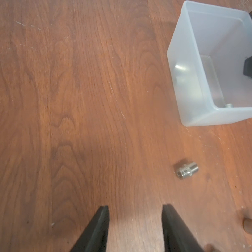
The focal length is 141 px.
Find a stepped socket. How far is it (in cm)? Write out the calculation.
Position in the image: (186, 171)
Edge pixels: (176, 174), (198, 166)
Size in the image = sqrt((198 - 176)^2 + (174 - 166)^2) = 23 px
Actual size ≈ 2.9 cm
Depth = focal length * actual size / size in the image = 141 * 2.9 / 23 = 17.8 cm
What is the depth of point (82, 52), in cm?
21.0
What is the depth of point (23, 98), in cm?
17.4
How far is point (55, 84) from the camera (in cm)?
18.7
